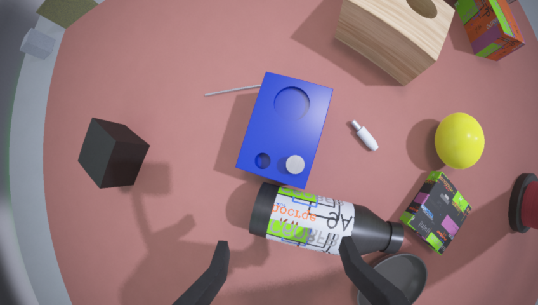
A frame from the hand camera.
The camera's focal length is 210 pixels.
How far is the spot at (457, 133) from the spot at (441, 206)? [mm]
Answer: ~75 mm
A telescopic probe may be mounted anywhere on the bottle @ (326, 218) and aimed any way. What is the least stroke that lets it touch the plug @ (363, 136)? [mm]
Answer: ~54 mm
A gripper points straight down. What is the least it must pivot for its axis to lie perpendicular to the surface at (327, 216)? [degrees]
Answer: ~32°
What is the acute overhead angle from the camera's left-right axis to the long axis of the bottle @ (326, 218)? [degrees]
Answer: ~14°
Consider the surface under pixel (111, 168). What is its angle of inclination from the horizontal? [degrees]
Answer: ~90°
